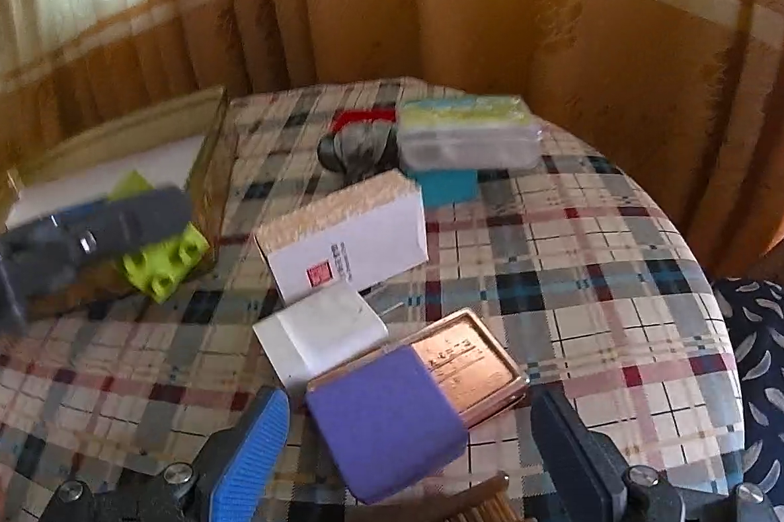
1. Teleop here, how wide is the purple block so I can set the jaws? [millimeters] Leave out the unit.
38
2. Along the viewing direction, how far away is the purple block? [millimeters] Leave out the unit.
114
